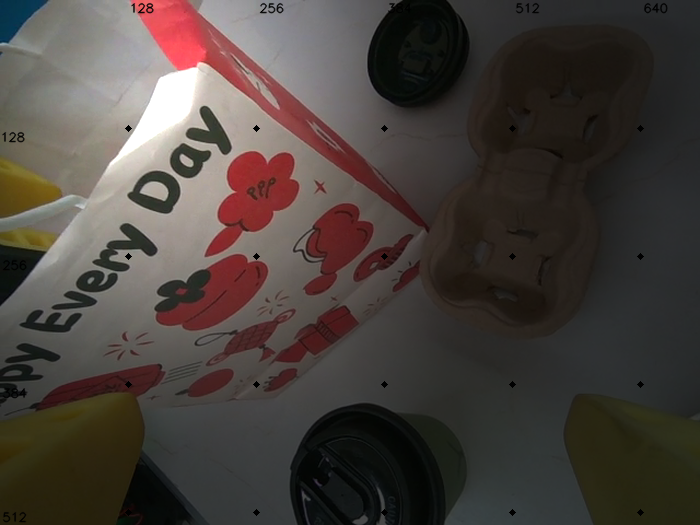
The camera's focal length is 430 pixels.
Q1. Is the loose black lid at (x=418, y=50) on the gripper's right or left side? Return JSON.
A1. {"answer": "right"}

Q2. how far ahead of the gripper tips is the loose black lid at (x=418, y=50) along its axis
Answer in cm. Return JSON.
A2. {"answer_cm": 36.2}

